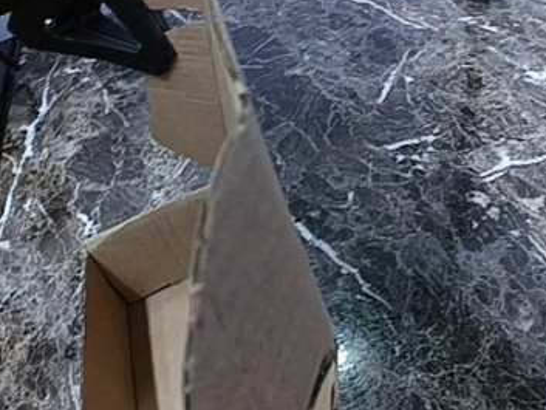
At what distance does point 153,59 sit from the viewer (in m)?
0.239

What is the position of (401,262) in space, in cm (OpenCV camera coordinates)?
(7.3, 3.3, 29.5)

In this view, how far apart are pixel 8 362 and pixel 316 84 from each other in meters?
0.316

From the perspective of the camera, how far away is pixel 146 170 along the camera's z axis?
39.4 cm

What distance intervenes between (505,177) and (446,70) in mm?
135

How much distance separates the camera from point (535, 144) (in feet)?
1.121

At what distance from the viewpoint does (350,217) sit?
1.069 feet

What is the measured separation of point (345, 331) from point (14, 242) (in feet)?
0.834

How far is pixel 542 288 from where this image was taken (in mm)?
264

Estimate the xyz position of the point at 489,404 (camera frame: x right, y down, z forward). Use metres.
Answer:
(0.102, 0.096, 0.227)

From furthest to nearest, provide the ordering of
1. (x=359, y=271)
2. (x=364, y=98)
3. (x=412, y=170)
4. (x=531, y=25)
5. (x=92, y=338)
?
(x=531, y=25)
(x=364, y=98)
(x=412, y=170)
(x=359, y=271)
(x=92, y=338)

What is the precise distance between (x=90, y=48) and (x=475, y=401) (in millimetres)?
251

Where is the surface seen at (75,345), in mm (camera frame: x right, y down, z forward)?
(-119, 82, 294)

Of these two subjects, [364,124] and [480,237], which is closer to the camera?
[480,237]

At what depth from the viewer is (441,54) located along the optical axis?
0.440 m

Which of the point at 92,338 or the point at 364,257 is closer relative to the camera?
the point at 92,338

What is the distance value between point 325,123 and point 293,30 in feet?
0.530

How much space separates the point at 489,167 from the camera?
0.334 metres

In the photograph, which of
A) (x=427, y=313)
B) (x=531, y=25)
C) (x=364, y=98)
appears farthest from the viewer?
(x=531, y=25)

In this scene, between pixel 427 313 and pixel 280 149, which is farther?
pixel 280 149

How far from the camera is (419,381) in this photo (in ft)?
0.800

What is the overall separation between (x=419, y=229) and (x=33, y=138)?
356 mm

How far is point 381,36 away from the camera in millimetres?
476
